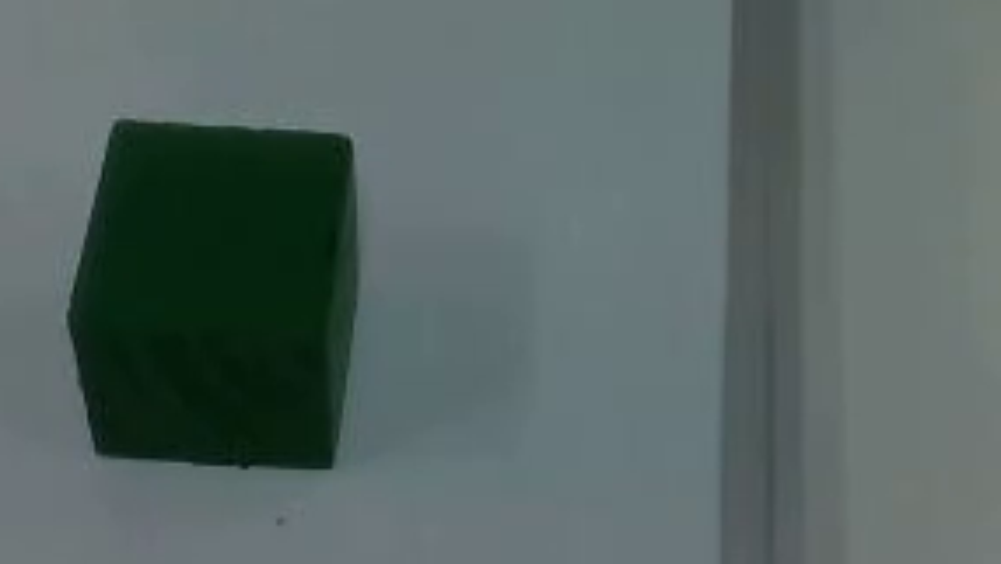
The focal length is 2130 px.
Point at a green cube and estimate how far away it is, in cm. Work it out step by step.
Position in the image: (218, 289)
Endpoints: (201, 464), (225, 129)
Span in pixels = sqrt((225 - 201)**2 + (464 - 129)**2) = 336 px
Real span ~ 6.8 cm
Distance from the camera = focal length * real span / span in pixels = 2130 * 6.8 / 336 = 43.1 cm
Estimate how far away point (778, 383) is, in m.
0.451
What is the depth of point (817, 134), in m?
0.500
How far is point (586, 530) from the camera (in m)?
0.426
